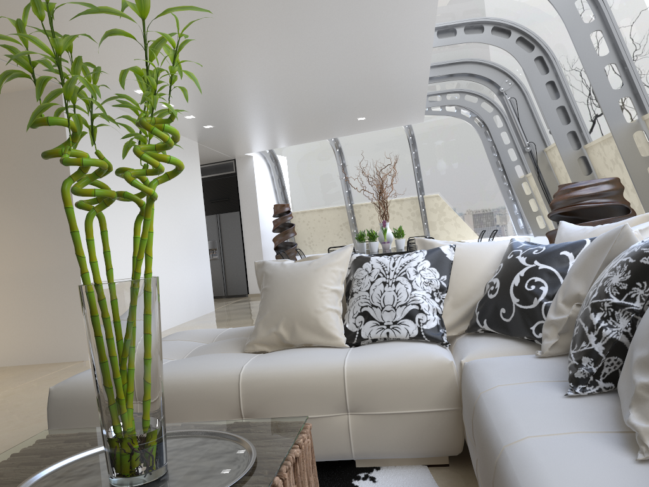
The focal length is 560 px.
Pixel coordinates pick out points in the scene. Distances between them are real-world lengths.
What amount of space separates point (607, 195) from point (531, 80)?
275cm

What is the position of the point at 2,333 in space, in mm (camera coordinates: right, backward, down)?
(-3459, -6032, 969)

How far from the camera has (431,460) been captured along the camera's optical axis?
2.36 m

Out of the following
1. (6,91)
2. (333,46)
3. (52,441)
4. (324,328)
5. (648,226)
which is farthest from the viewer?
(6,91)

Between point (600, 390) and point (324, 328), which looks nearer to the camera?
point (600, 390)

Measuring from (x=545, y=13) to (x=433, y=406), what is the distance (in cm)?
467

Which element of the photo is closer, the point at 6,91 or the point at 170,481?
the point at 170,481

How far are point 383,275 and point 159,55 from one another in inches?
146

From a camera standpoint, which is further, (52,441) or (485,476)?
(52,441)

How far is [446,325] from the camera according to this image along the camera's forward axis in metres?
2.73

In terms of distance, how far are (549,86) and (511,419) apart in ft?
18.2

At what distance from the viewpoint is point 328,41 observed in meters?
5.41

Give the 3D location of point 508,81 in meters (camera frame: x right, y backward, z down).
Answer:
(2.48, -7.56, -2.18)

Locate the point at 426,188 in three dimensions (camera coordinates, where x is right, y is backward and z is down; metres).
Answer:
(2.07, -11.45, -1.13)

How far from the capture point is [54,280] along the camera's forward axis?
233 inches

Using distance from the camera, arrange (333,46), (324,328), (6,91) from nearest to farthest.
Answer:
(324,328) → (333,46) → (6,91)

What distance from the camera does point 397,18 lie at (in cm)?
500

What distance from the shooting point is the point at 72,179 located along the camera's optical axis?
148 cm

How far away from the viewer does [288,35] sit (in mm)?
5141

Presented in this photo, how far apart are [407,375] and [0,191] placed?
541 centimetres

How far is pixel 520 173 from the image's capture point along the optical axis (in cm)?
968

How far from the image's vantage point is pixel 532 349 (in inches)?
90.2

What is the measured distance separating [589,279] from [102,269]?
5.54 meters
